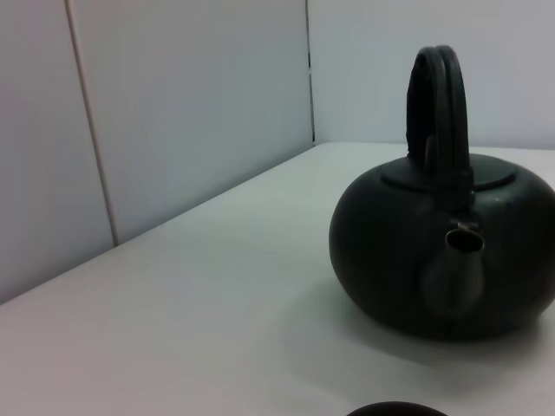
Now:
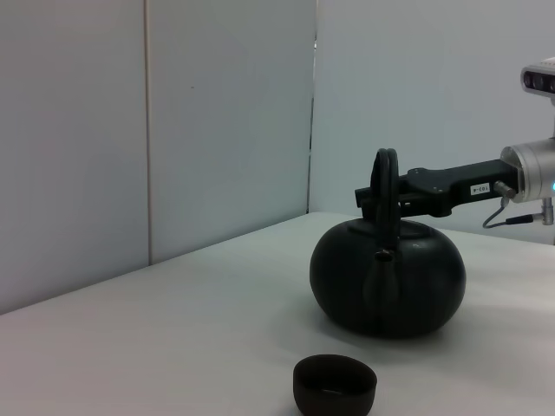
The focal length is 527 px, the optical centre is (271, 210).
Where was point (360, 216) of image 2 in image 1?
[378, 143]
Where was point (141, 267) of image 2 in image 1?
[101, 251]
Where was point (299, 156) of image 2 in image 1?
[297, 76]
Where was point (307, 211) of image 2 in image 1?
[313, 143]
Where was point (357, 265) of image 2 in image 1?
[406, 241]
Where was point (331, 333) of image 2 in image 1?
[371, 338]
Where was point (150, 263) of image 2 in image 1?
[115, 242]
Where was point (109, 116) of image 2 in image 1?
[15, 47]
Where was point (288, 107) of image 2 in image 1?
[276, 12]
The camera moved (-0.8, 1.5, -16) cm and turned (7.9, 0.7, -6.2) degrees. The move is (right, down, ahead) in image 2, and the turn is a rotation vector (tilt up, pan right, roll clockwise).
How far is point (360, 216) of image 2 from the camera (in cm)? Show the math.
Same point in image 1: (378, 143)
Lens distortion: small
Corrected for the turn = (378, 143) rotated by (-7.9, -0.7, 6.2) degrees = (373, 227)
Shift in x = 373 - 360 = 13 px
Pixels from centre = 373 - 271 = 102 px
Depth = (focal length * move right - pixels from centre * move ahead) / shift = (527 * (-0.8) - 102 * (-16)) / 13 = (-421.6 - (-1632)) / 13 = 1210.4 / 13 = 93.1 cm
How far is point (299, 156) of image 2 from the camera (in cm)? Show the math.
Same point in image 1: (297, 76)
Lens distortion: small
Corrected for the turn = (297, 76) rotated by (-7.9, -0.7, 6.2) degrees = (300, 154)
Shift in y = 154 - 156 = -2 px, too small to triangulate
Depth by eye ~ 90.3 cm
